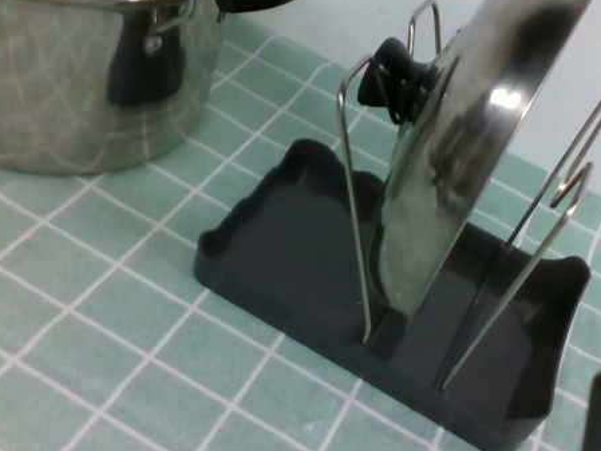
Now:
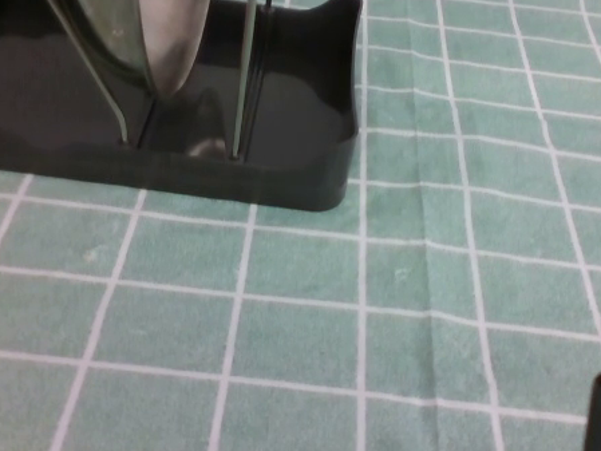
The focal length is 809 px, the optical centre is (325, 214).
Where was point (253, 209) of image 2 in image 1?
[440, 432]
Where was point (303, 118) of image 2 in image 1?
[504, 355]
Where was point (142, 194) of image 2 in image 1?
[358, 383]
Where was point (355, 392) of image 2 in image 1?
out of view
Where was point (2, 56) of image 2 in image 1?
[289, 213]
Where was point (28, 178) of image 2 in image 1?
[281, 337]
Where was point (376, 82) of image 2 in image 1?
[577, 342]
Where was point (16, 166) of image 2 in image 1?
[276, 323]
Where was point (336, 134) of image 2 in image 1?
[528, 382]
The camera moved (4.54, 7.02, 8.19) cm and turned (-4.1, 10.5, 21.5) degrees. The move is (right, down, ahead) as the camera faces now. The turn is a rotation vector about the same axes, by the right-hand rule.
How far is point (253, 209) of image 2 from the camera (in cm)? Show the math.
Same point in image 1: (440, 432)
Lens distortion: small
Without the rotation = (440, 432) rotated by (4.1, -10.5, -21.5) degrees = (353, 341)
Shift in y = 341 - 209 = 132 px
Pixels from centre = 341 - 214 = 127 px
Depth = (focal length * move down - pixels from centre * move ahead) / shift = (809 * 7.02 - 127 * 8.19) / 132 = (5679.18 - 1040.13) / 132 = 4639.05 / 132 = 35.1 cm
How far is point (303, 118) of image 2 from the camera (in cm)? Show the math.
Same point in image 1: (504, 355)
Lens distortion: small
Without the rotation = (504, 355) rotated by (4.1, -10.5, -21.5) degrees = (382, 249)
Shift in y = 249 - 118 = 131 px
Pixels from centre = 249 - 214 = 35 px
Depth = (focal length * move down - pixels from centre * move ahead) / shift = (809 * 7.02 - 35 * 8.19) / 131 = (5679.18 - 286.65) / 131 = 5392.53 / 131 = 41.2 cm
